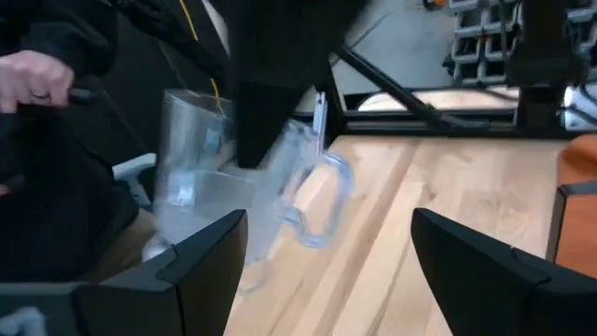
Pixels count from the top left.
[request] Determine how far the end effector tips are from the handle seen at column 325, row 202. Roughly is fine.
[reply] 410 millimetres.
